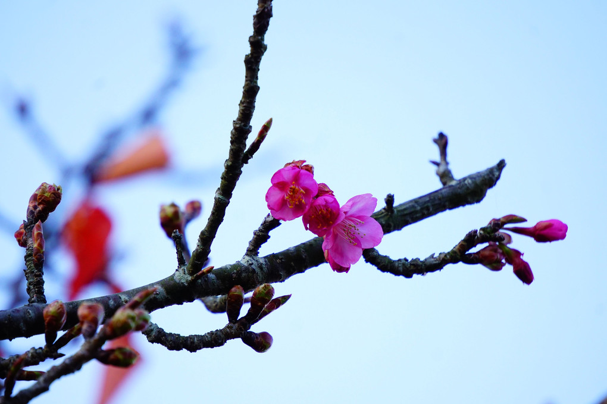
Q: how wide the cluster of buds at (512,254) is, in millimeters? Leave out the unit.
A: 22
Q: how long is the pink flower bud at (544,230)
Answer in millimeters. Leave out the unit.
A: 21
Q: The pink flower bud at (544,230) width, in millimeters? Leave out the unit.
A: 7
